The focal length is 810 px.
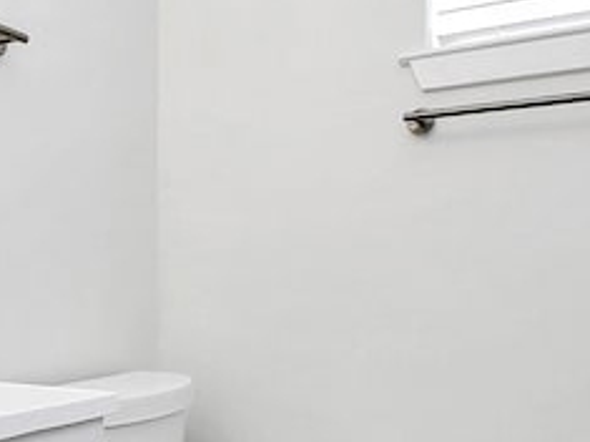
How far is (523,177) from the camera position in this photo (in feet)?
5.23

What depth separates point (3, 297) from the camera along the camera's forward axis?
138 centimetres

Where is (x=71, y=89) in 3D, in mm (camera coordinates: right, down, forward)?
(-450, -264, 1600)

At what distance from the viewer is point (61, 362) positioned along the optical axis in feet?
4.98

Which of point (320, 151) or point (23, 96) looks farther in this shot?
point (320, 151)

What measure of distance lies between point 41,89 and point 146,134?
1.23 feet

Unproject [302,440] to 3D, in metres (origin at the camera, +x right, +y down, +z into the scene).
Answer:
(0.01, 0.46, 1.71)

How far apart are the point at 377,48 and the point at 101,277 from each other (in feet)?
2.37

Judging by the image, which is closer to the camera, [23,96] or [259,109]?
[23,96]

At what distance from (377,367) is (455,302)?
20 cm

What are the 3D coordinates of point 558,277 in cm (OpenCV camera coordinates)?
(46, 11, 156)

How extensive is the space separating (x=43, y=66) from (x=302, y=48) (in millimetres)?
551

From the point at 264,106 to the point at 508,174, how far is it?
520 millimetres

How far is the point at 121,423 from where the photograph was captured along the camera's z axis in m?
1.31

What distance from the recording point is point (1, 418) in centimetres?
71

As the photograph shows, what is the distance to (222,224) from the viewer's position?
1.82 metres

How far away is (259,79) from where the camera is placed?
1809mm

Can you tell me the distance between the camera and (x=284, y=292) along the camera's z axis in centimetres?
175

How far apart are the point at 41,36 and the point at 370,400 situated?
3.15 ft

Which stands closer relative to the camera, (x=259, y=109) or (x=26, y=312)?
(x=26, y=312)

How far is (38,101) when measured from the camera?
150cm
